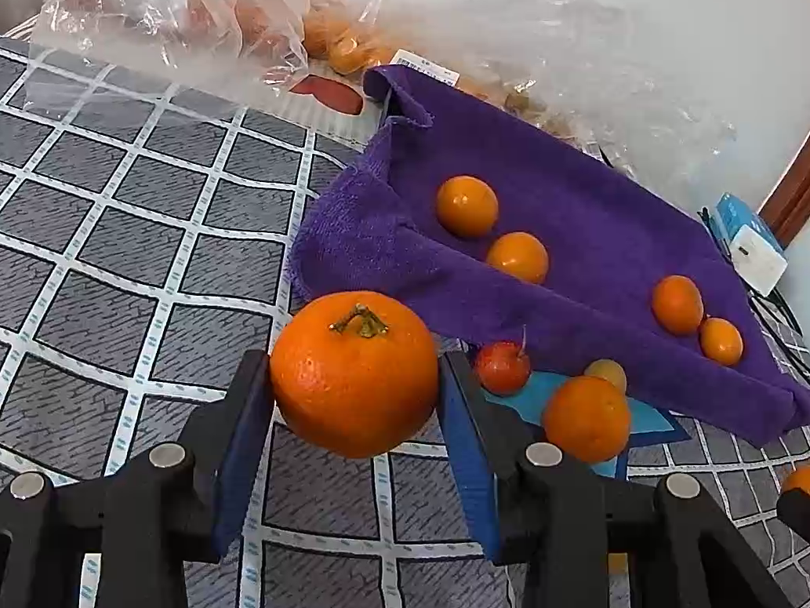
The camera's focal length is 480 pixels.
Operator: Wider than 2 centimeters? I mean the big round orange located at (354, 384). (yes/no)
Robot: Yes.
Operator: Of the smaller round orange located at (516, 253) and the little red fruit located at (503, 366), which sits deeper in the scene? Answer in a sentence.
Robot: Between the smaller round orange located at (516, 253) and the little red fruit located at (503, 366), the more distant from the lens is the smaller round orange.
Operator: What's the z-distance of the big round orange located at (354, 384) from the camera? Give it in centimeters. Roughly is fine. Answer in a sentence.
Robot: Seen from the camera, the big round orange located at (354, 384) lies at a depth of 10 centimeters.
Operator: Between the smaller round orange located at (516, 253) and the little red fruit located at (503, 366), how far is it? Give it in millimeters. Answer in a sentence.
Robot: Measured point to point, the little red fruit located at (503, 366) and the smaller round orange located at (516, 253) are 62 millimeters apart.
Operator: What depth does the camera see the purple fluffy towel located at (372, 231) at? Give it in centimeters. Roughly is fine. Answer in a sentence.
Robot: The distance from the camera to the purple fluffy towel located at (372, 231) is 18 centimeters.
